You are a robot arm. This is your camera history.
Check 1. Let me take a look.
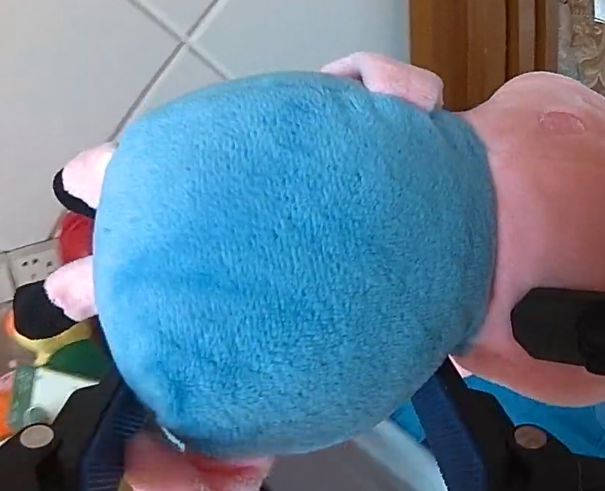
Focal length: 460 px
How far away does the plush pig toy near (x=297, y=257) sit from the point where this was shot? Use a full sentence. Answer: The plush pig toy near (x=297, y=257) is at a depth of 76mm.
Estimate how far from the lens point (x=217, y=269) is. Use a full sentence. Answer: The depth of point (x=217, y=269) is 76mm.
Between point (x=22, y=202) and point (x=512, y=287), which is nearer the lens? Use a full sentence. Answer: Of point (x=512, y=287) and point (x=22, y=202), the lower depth value goes to point (x=512, y=287).
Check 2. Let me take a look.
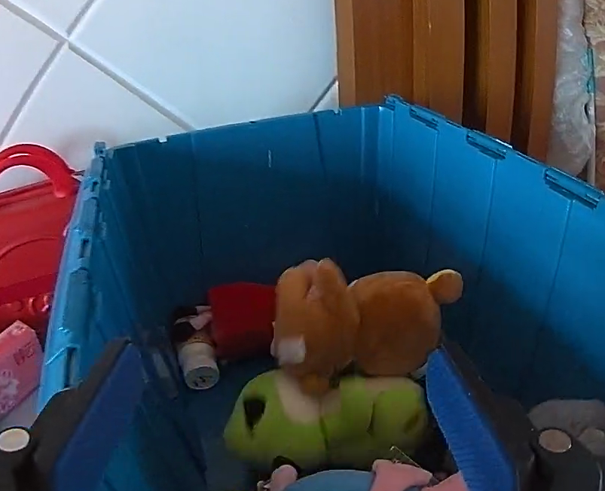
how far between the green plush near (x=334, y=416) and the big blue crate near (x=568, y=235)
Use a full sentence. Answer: A string stretched from the green plush near (x=334, y=416) to the big blue crate near (x=568, y=235) would measure 247mm.
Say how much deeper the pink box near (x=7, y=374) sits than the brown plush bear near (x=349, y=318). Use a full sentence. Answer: The pink box near (x=7, y=374) is farther from the camera than the brown plush bear near (x=349, y=318) by 107mm.
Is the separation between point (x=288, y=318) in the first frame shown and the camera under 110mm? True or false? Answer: true
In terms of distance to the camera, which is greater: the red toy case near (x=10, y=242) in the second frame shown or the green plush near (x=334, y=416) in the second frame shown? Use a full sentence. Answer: When the red toy case near (x=10, y=242) in the second frame shown and the green plush near (x=334, y=416) in the second frame shown are compared by camera distance, the farther is the red toy case.
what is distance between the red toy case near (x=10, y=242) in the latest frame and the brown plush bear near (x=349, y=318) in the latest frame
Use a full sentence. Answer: The straight-line distance between the red toy case near (x=10, y=242) in the latest frame and the brown plush bear near (x=349, y=318) in the latest frame is 440mm.
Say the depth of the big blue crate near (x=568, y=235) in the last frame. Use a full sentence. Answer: The big blue crate near (x=568, y=235) in the last frame sits 342mm from the camera.
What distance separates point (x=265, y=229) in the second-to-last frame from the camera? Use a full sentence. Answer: The distance between the lens and point (x=265, y=229) in the second-to-last frame is 76mm.
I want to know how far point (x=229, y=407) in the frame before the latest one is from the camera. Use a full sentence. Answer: Point (x=229, y=407) in the frame before the latest one is at a depth of 77mm.
